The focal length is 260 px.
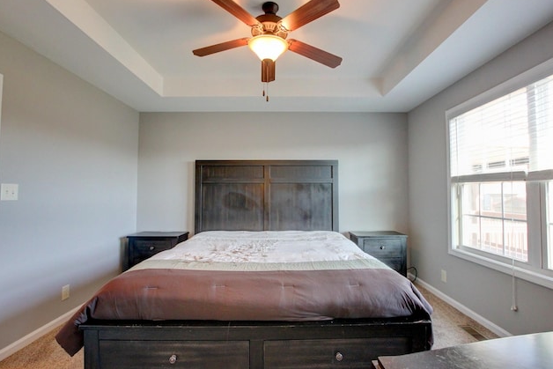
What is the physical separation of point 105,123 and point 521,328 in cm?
438

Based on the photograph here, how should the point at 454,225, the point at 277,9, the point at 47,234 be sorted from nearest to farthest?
the point at 277,9
the point at 47,234
the point at 454,225

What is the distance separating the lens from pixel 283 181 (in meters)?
3.56

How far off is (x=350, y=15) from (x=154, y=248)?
3215mm

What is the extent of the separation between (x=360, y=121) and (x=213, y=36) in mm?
2258

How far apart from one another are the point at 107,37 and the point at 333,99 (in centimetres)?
234

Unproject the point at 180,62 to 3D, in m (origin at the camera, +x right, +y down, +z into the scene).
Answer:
(-1.02, -1.30, 2.74)

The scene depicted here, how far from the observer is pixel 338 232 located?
10.9 ft

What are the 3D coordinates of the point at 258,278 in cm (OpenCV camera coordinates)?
(-11, 57, 157)

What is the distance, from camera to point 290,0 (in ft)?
6.08

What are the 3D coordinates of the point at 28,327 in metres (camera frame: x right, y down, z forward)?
(-2.00, 1.15, 2.10)

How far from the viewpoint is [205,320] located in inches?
56.9

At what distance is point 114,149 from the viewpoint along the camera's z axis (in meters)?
3.16

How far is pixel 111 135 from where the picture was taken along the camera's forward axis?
312 cm

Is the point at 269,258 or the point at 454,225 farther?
the point at 454,225

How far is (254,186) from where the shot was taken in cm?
356

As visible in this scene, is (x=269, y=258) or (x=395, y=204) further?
(x=395, y=204)

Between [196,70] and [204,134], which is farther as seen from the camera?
[204,134]

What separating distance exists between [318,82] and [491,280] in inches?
103

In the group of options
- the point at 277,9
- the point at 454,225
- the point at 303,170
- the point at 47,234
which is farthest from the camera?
the point at 303,170

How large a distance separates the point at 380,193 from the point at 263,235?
1789 millimetres

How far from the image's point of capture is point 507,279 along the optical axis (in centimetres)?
207

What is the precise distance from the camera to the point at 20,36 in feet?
6.40
